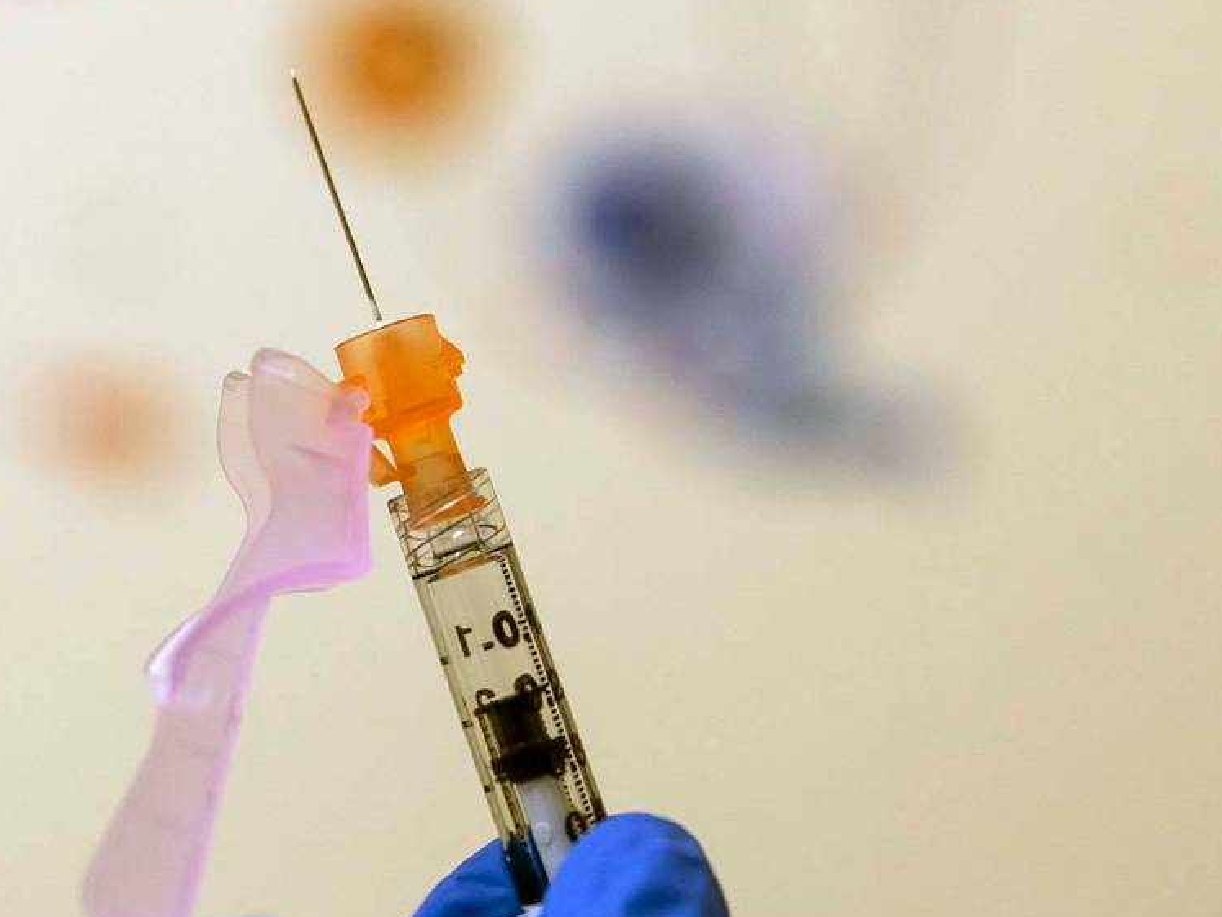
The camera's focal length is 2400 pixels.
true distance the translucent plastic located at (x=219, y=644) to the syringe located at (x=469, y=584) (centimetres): 3.0
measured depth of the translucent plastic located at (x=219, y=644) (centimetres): 16.1
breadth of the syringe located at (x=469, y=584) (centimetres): 0.8
